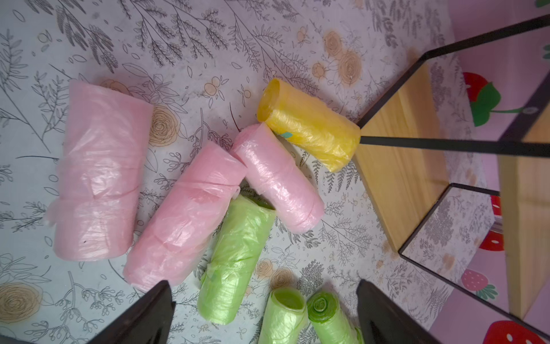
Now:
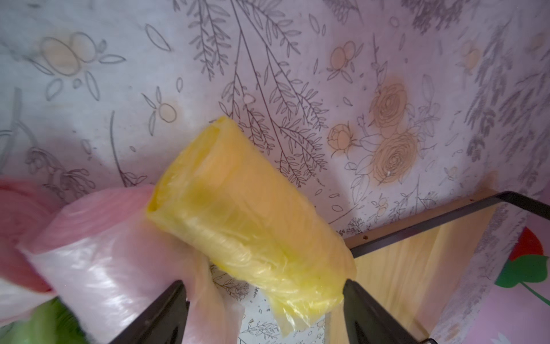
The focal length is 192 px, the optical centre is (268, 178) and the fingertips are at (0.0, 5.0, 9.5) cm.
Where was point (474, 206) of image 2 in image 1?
[410, 71]
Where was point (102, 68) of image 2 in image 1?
[223, 86]
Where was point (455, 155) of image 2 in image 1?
[381, 50]
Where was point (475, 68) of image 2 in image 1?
[363, 4]
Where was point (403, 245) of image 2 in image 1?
[383, 114]
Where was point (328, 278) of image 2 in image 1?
[350, 133]
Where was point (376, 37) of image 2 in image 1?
[310, 19]
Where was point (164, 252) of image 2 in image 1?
[273, 140]
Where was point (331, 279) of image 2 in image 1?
[352, 134]
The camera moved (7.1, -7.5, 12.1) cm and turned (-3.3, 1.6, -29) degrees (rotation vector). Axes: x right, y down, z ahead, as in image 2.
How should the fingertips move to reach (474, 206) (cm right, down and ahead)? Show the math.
In image 1: (410, 71)
Lens distortion: small, but non-square pixels can throw off triangulation
Depth ≈ 18.5 cm
Right of the camera ≈ 19.9 cm
Down from the camera ≈ 2.5 cm
Offset = (right, down, depth) - fingertips = (19.9, 2.5, 18.5) - (0.0, 5.0, 9.5) = (19.9, -2.5, 9.0) cm
Is that point where the fingertips would close? no
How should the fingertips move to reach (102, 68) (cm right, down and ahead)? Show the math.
In image 1: (223, 86)
Lens distortion: small
With the camera's turn undone = (223, 86) rotated by (3.3, -1.6, 29) degrees = (271, 60)
Shift in x = 271 - 102 = 169 px
Pixels from centre = 271 - 268 = 3 px
Depth = (focal length * move right - pixels from centre * move ahead) / shift = (192 * 7.1 - 3 * 12.1) / 169 = (1363.2 - 36.3) / 169 = 1326.9 / 169 = 7.9 cm
Right of the camera ≈ -6.8 cm
Down from the camera ≈ -4.2 cm
Offset = (right, down, depth) - fingertips = (-6.8, -4.2, 7.9) - (0.0, 5.0, 9.5) = (-6.8, -9.2, -1.6) cm
Is that point where the fingertips would close? no
